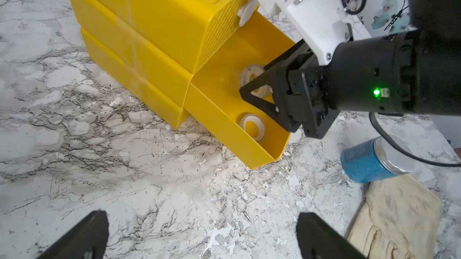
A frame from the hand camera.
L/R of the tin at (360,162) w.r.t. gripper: Right
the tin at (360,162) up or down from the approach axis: Down
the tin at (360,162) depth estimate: 36cm
